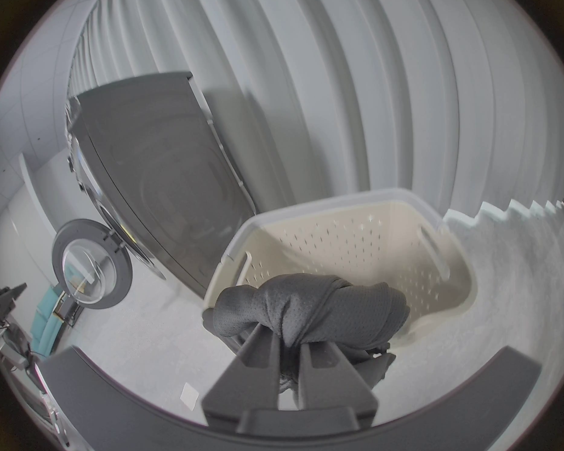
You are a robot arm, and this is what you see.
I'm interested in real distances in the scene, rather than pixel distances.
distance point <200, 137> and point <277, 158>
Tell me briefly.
The real-world distance between point <200, 137> and point <277, 158> is approximately 0.308m.
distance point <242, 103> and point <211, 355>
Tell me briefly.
The real-world distance between point <242, 103> and point <211, 355> is approximately 1.014m.
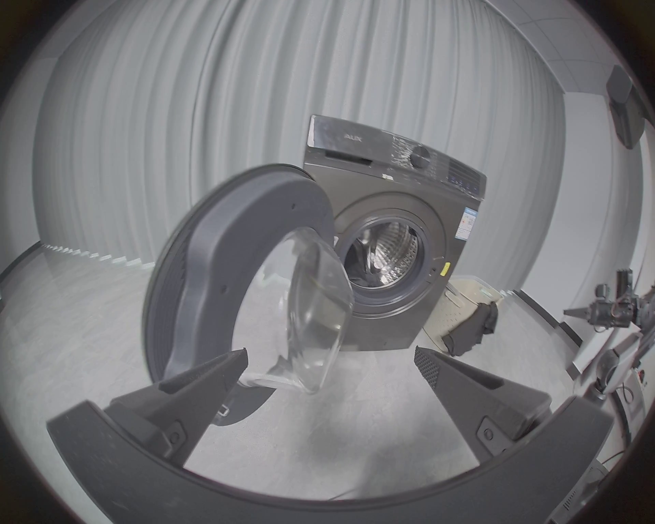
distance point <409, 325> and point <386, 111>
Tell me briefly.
The real-world distance between point <409, 325> and point <386, 111> is approximately 1.074m.
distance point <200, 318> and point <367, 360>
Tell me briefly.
The real-world distance between point <200, 318> and point <367, 360> is approximately 0.794m.
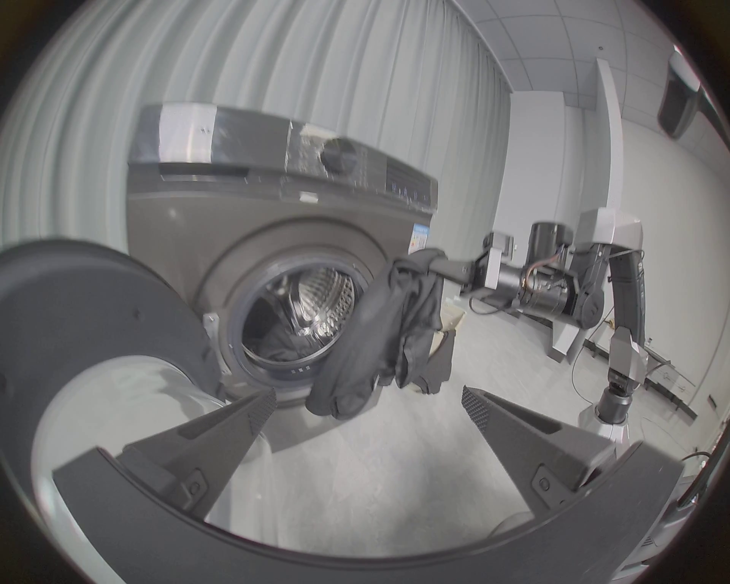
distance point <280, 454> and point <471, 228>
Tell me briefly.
The real-world distance between point <280, 454> and point <471, 228> is approximately 2.187m.
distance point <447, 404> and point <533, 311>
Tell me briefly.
The real-world distance between point <447, 404> and point <533, 311> is approximately 0.790m.
